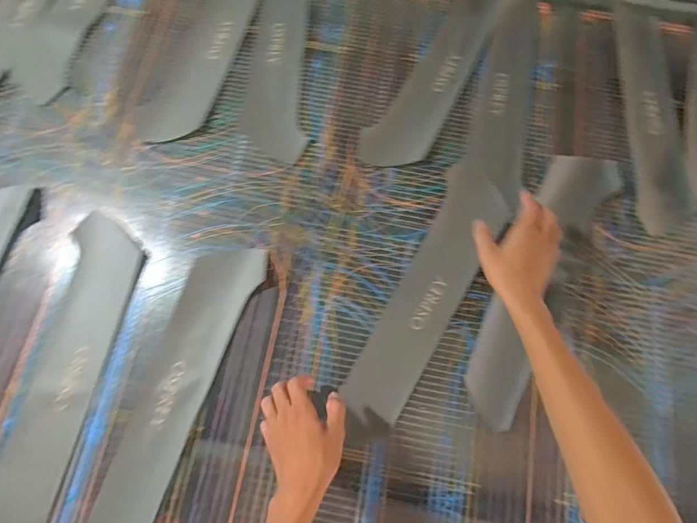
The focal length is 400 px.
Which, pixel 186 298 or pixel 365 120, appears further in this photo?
pixel 365 120

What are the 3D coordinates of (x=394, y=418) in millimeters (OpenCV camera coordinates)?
(63, 219, 569)

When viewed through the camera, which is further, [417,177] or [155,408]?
[417,177]

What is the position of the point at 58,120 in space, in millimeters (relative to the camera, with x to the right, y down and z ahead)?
(-510, -248, 670)

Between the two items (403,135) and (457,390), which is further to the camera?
(403,135)

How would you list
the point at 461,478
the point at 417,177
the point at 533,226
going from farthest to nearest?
the point at 417,177 > the point at 461,478 > the point at 533,226

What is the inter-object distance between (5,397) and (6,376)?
28mm

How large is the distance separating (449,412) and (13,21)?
3.349 feet

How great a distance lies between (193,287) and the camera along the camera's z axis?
59.6 centimetres

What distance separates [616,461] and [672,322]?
375 millimetres

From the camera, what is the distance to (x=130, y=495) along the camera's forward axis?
528 millimetres

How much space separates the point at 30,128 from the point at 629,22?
1089 mm

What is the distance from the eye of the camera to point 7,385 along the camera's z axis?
1.818 feet

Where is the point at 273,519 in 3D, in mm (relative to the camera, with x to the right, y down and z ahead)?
(-75, 256, 406)

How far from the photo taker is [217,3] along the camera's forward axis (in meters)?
0.730

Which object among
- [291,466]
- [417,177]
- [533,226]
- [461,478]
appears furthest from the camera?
[417,177]

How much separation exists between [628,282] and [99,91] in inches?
37.53

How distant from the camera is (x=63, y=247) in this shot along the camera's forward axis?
0.601m

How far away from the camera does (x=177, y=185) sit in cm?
64.2

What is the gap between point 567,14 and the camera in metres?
0.750

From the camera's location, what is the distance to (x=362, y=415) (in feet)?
1.864

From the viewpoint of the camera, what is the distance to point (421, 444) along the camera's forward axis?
56.7 centimetres

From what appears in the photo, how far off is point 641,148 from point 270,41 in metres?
0.673
